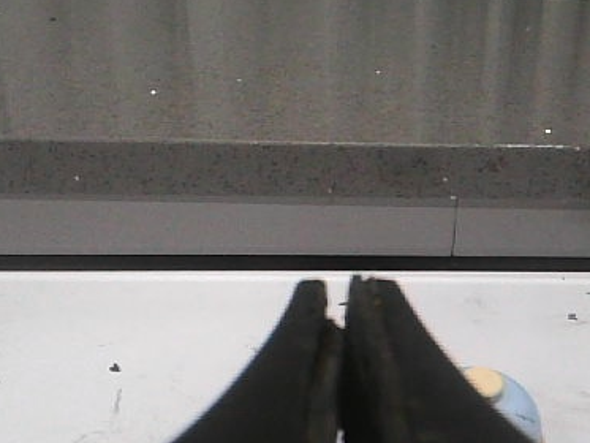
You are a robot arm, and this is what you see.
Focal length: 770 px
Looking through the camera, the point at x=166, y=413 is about 41.7 cm away.
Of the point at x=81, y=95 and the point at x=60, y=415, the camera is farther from the point at x=81, y=95.
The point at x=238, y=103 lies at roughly 59.0 cm from the camera.
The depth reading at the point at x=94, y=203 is 53.8 cm.
